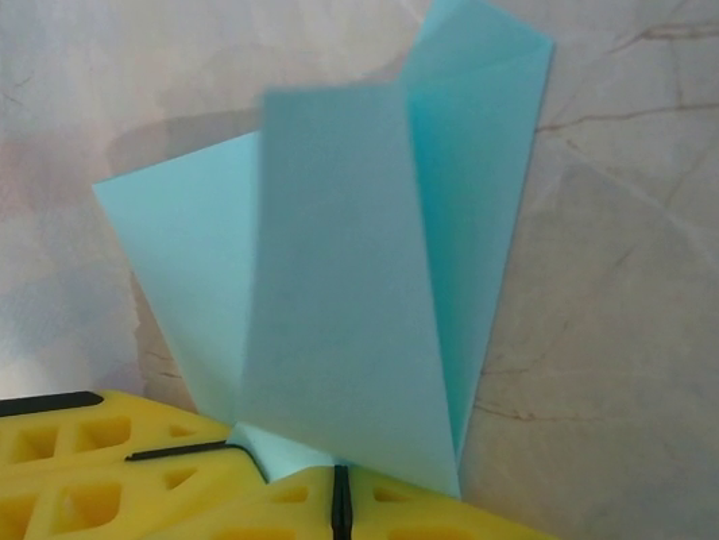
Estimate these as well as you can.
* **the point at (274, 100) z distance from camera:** 7.1 cm
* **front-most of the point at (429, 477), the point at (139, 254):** the point at (429, 477)
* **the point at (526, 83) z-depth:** 5.5 cm
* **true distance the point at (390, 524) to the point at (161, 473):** 4.6 cm
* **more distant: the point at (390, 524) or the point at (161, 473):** the point at (161, 473)
